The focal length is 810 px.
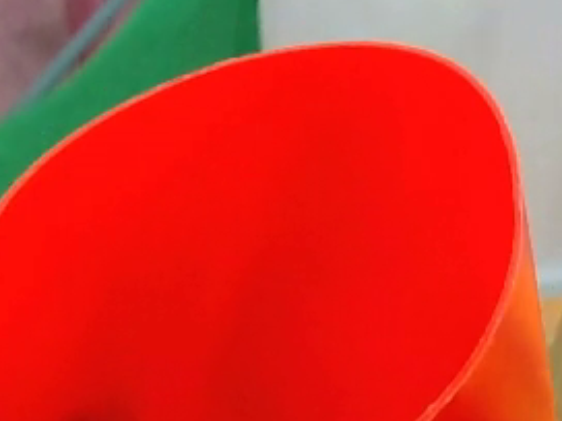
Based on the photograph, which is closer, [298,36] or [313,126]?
[313,126]

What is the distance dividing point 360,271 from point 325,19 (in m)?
0.48

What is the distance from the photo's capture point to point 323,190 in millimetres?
144

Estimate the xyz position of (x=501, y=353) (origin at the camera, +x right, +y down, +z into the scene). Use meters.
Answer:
(0.023, 0.015, 0.084)

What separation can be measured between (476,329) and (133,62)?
0.26 m

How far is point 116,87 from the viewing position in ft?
1.17

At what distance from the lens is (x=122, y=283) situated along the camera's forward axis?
0.14 m

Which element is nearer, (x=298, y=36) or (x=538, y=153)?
(x=298, y=36)

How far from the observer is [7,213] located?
0.391 ft

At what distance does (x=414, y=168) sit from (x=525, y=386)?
1.88 inches

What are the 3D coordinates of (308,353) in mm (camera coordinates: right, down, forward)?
(6, 29, 161)

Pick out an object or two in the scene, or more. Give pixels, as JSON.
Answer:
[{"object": "red wine glass", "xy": [286, 384]}]

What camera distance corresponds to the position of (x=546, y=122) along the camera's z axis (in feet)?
2.35

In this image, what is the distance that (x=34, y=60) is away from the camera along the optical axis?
45.3 centimetres

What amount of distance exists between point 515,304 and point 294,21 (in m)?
0.54

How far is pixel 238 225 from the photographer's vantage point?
0.15 m

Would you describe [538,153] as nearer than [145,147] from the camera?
No

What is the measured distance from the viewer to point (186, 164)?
0.14 metres
